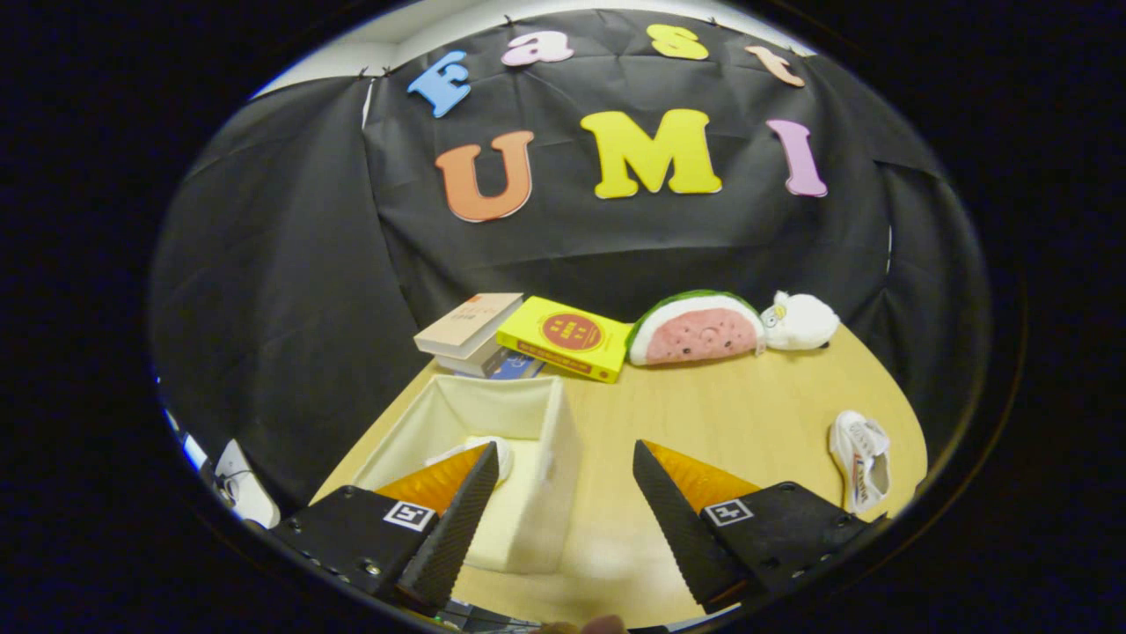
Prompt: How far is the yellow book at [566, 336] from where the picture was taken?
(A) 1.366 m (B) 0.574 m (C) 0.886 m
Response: (B)

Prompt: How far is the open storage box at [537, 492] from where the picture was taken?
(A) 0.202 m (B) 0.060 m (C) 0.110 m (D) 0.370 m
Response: (A)

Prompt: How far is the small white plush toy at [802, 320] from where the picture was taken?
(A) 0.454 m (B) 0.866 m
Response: (A)

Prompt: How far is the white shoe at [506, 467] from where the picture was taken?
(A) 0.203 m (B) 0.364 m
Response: (B)

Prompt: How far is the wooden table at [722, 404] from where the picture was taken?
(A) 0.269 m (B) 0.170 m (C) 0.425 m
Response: (C)

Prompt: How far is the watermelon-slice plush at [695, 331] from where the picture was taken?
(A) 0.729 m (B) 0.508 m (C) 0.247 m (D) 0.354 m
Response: (B)

